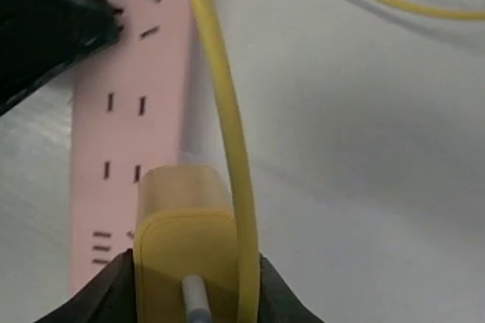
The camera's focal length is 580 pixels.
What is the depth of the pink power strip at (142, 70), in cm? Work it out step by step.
Actual size ≈ 4.2 cm
Edge pixels: (80, 68), (188, 73)
Apparent size = √((188 − 80)² + (73 − 68)²) = 108 px
Distance from the camera = focal length × actual size / apparent size = 580 × 4.2 / 108 = 22.6 cm
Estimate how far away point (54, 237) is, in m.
0.28
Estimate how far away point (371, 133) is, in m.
0.25
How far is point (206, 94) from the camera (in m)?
0.25
